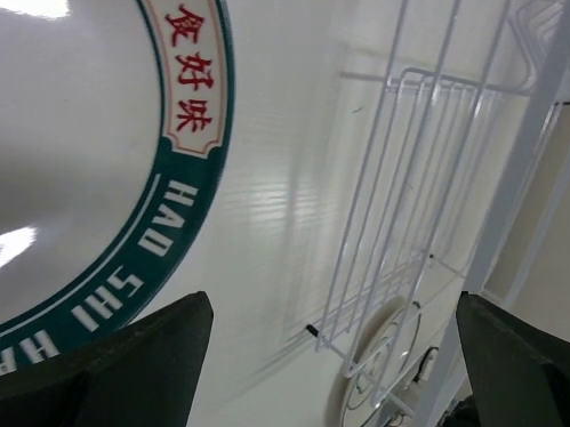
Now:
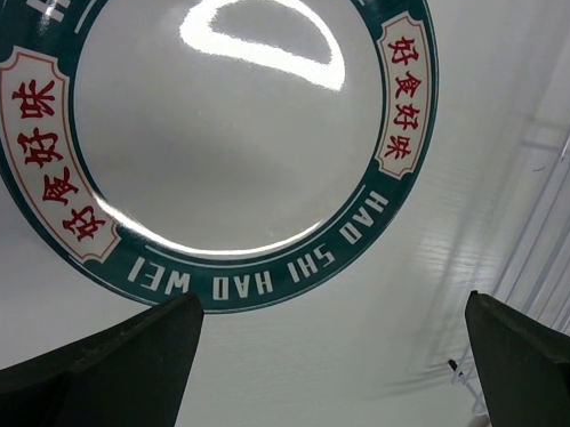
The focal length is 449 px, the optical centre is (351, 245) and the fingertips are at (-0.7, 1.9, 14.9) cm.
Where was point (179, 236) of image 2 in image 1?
out of view
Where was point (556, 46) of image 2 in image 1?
out of view
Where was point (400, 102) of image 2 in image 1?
[180, 51]
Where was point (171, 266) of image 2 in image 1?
out of view
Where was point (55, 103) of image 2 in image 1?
out of view
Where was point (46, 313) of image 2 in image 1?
out of view
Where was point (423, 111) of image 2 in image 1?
[216, 61]
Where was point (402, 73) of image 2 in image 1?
[174, 8]
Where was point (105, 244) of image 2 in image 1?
out of view
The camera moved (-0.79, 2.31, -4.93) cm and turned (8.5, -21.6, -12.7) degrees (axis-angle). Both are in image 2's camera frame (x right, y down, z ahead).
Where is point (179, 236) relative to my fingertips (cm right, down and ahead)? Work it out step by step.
Same point in image 1: out of view, so can't triangulate
Estimated depth ≈ 19.6 cm
Right of the camera = (x − centre x) × depth / focal length = (179 − 351) × 19.6 / 449 = -7.5 cm
Down from the camera = (y − centre y) × depth / focal length = (236 − 245) × 19.6 / 449 = -0.4 cm
From the fingertips = (right, down, depth) − fingertips = (-7.5, -0.4, 19.6) − (-0.7, 1.9, 14.9) = (-6.8, -2.3, 4.7) cm
Between the fingers? no
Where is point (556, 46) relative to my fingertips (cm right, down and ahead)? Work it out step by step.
Same point in image 1: out of view, so can't triangulate
Estimated depth ≈ 27.1 cm
Right of the camera ≈ 12.5 cm
Down from the camera ≈ -12.2 cm
From the fingertips = (right, down, depth) − fingertips = (12.5, -12.2, 27.1) − (-0.7, 1.9, 14.9) = (13.2, -14.1, 12.2) cm
Between the fingers? no
